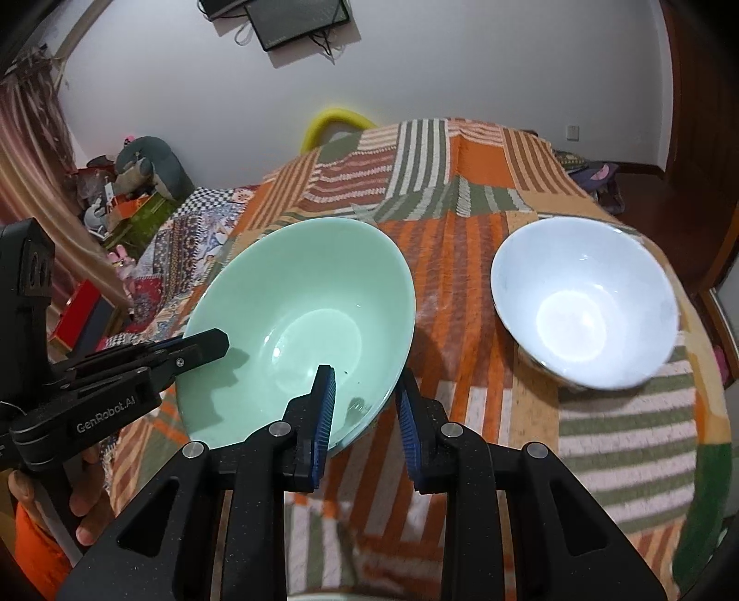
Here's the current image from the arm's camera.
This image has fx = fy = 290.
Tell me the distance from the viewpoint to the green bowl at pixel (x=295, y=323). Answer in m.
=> 0.186
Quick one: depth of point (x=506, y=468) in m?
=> 0.061
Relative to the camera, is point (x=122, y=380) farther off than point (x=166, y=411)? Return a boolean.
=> False
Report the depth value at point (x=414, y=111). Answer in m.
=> 1.074
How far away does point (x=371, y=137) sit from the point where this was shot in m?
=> 0.542
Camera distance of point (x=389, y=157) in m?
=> 0.483
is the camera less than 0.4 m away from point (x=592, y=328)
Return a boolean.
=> True
